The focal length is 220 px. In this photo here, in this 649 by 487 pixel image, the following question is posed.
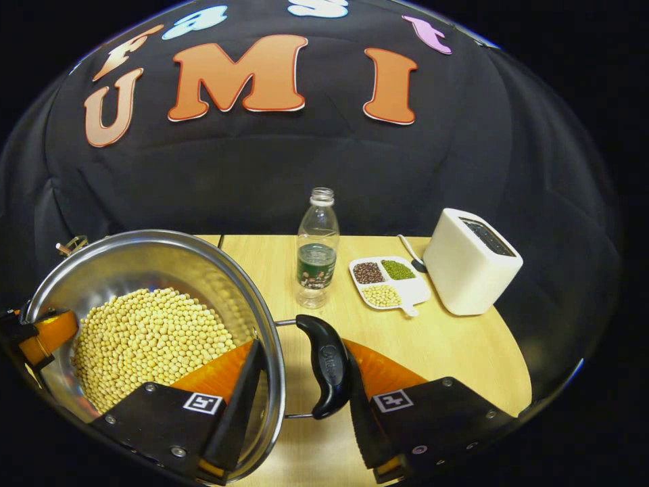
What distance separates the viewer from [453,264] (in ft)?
1.078

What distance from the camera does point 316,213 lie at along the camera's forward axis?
0.818 ft

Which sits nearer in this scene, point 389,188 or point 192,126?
point 192,126

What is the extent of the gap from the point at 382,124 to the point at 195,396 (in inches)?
23.10

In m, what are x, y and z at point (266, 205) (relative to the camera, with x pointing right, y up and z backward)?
(-0.140, 0.108, -0.533)

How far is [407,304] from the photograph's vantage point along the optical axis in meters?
0.339

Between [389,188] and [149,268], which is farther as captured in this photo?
[389,188]

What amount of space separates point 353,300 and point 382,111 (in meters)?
0.473

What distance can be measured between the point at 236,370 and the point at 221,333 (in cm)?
8.4

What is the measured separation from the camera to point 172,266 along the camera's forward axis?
0.556 ft

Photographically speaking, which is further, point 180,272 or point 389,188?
point 389,188

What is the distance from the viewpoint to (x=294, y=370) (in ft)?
0.787

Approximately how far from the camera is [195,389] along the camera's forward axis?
64 mm

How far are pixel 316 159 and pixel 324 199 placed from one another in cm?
29.2

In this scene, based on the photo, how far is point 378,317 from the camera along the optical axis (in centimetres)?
33.3

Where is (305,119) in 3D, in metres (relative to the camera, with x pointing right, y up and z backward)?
(-0.027, 0.310, -0.420)

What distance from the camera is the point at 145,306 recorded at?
0.509 ft
